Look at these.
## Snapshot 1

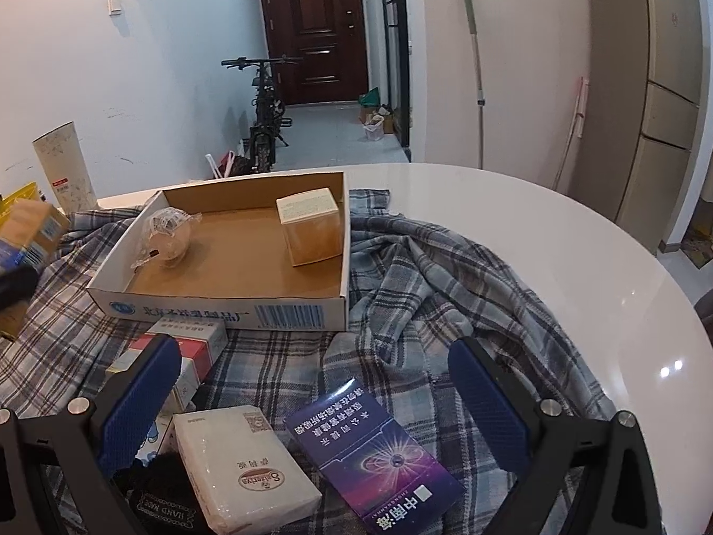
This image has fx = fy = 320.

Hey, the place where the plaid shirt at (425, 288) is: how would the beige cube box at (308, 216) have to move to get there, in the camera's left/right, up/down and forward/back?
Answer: Right by 9.1 centimetres, down by 5.7 centimetres, back by 3.4 centimetres
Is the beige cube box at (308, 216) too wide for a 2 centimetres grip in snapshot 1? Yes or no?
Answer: Yes
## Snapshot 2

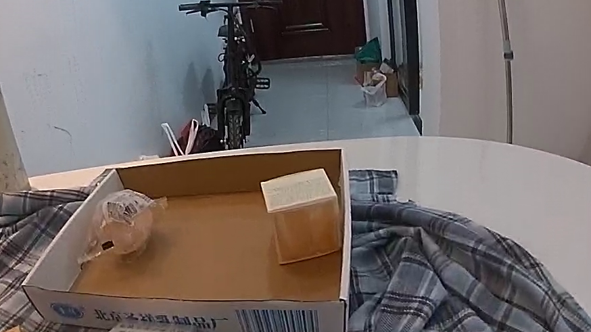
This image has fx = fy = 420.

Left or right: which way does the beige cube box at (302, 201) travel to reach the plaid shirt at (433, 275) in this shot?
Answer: Right
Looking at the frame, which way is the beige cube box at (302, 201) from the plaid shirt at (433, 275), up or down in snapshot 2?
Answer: Up
